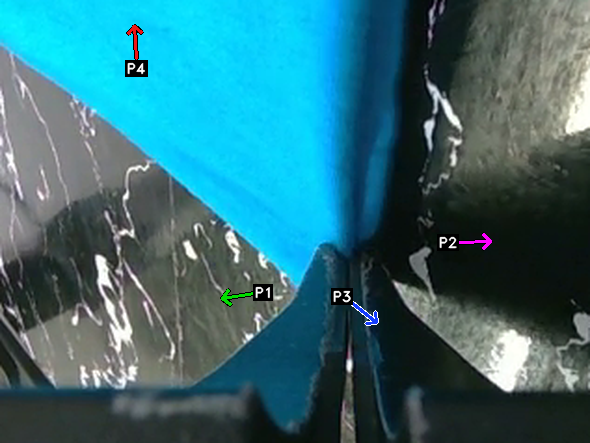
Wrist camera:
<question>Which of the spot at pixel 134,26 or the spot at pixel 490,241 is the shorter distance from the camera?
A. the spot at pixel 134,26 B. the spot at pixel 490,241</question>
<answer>B</answer>
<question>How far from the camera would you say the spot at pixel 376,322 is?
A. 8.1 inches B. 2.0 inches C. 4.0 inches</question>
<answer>C</answer>
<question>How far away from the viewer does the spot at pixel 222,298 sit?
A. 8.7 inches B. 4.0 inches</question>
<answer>A</answer>
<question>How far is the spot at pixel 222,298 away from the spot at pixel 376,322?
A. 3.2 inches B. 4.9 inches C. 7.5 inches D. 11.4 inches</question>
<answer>B</answer>
